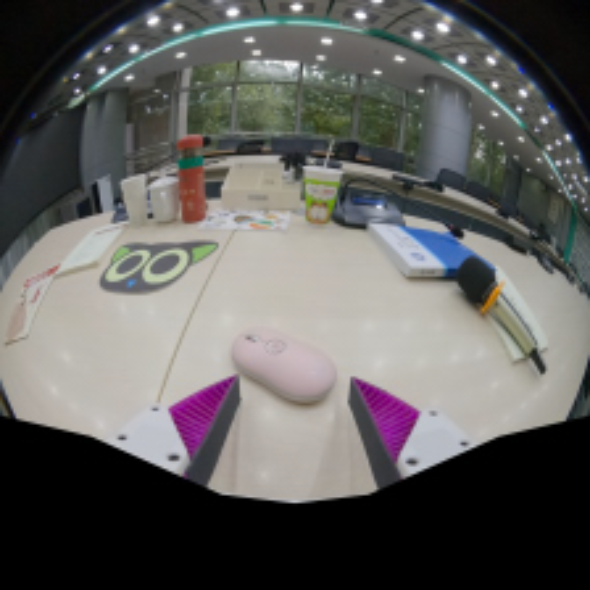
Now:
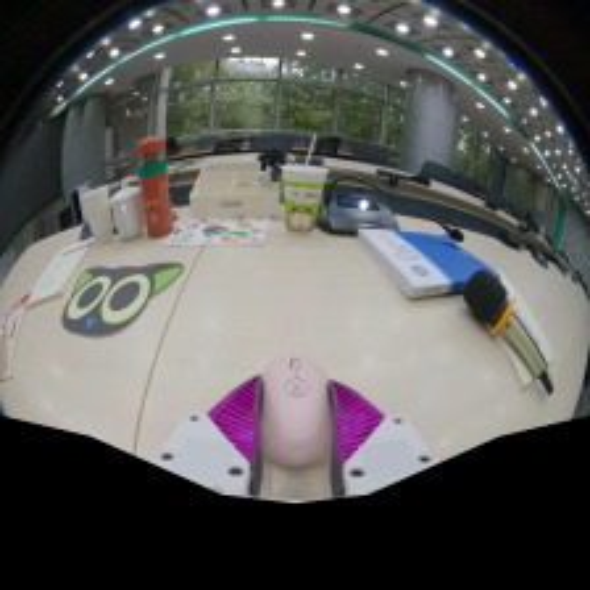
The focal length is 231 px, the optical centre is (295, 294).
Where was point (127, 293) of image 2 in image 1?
[167, 262]
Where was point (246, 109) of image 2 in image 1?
[267, 111]
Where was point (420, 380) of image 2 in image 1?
[411, 336]
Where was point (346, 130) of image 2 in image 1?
[365, 135]
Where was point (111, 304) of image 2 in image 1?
[152, 269]
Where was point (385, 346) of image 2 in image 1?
[383, 309]
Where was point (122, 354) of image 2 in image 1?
[164, 304]
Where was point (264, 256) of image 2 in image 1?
[287, 240]
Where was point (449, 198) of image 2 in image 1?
[461, 205]
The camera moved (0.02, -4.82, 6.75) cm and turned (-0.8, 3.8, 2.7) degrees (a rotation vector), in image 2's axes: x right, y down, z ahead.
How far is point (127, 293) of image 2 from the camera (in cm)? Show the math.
Match in image 1: (167, 262)
Lens distortion: too large to triangulate
Estimated depth ≈ 27.7 cm
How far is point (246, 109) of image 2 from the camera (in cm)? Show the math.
Match in image 1: (267, 111)
Lens distortion: too large to triangulate
Estimated depth ≈ 352.1 cm
